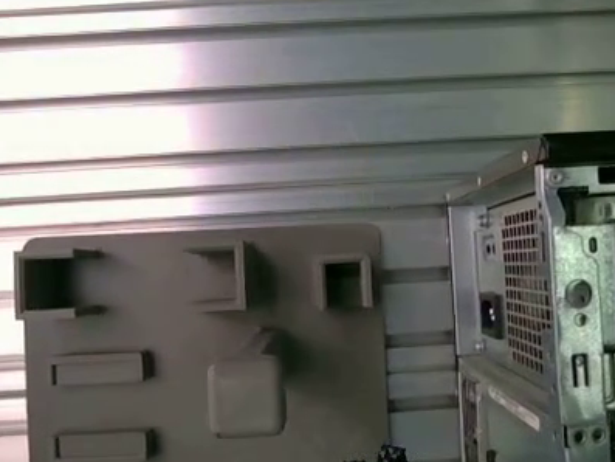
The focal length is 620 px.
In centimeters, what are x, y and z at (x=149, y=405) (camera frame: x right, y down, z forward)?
(-9.5, 10.5, 37.0)

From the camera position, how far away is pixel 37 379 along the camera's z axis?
0.37 metres

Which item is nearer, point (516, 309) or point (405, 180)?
point (516, 309)

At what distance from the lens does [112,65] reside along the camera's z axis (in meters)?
0.39

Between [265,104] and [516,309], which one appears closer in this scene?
[516,309]

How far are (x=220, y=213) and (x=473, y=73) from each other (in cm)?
18.2

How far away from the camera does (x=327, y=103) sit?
387 mm

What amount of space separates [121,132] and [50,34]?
0.255 feet

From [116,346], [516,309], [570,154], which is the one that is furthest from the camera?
[116,346]

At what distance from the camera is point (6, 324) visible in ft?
1.26

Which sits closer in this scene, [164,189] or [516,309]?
[516,309]

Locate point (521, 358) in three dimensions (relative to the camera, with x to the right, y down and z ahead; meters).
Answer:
(0.104, 0.062, 0.294)

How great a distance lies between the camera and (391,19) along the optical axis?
0.39 m

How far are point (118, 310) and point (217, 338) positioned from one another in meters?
0.06

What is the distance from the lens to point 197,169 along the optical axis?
0.39 m

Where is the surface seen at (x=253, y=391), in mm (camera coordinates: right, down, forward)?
(-21, 61, 234)

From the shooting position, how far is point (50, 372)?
0.36 m

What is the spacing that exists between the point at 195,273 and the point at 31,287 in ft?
0.30

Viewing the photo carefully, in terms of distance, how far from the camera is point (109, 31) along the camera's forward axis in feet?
1.29

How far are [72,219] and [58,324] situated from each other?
0.07 meters

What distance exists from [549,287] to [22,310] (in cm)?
27.2

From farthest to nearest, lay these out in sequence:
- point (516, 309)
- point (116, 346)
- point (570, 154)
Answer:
point (116, 346) → point (516, 309) → point (570, 154)

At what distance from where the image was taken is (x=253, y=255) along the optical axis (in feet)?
1.20
